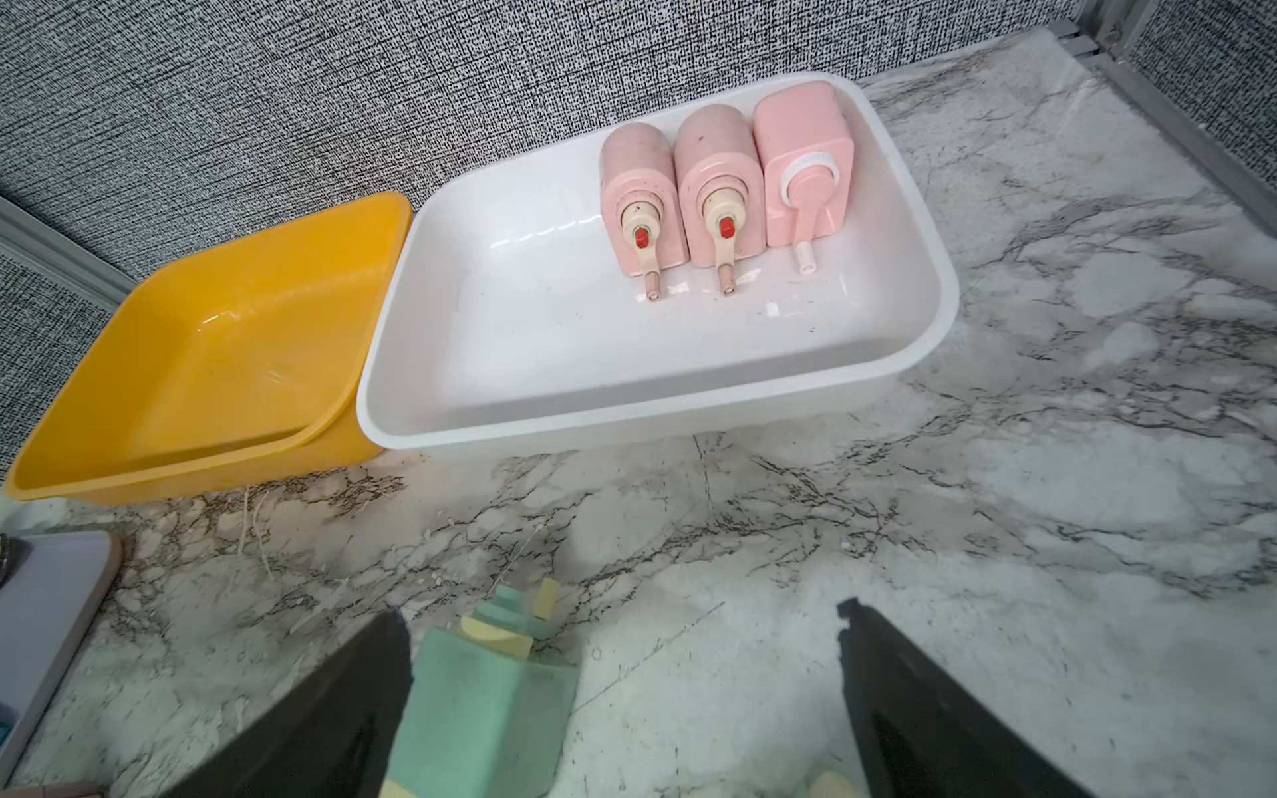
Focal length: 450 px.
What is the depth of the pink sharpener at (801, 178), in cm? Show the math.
Real span: about 5.4 cm
Edge pixels: (765, 183), (851, 172)
Apparent span = sqrt((851 - 765)^2 + (183 - 172)^2) = 87 px
Distance from the camera = focal length * real span / apparent span = 450 * 5.4 / 87 = 27.9 cm
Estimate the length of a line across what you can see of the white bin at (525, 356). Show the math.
Real span: about 35.7 cm
Edge pixels: (361, 380), (925, 208)
Apparent span = sqrt((925 - 361)^2 + (380 - 208)^2) = 590 px
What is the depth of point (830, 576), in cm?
23.5
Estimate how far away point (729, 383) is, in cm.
30.5
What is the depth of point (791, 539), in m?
0.25
